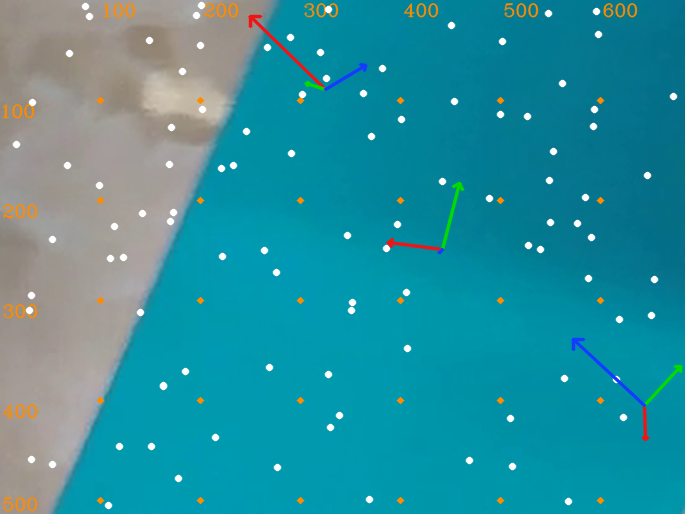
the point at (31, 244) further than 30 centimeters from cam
No.
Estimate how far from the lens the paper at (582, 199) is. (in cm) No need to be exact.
15
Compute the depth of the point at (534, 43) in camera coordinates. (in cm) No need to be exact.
15
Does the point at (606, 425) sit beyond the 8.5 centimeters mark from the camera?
Yes.
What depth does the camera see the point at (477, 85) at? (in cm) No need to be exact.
16
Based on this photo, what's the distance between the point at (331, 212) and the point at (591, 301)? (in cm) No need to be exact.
4
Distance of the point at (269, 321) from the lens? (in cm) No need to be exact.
17
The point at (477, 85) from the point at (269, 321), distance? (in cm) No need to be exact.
5
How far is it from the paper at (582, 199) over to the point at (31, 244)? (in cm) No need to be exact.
10
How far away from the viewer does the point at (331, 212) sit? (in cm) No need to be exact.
16
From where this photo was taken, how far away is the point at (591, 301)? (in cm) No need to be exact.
15
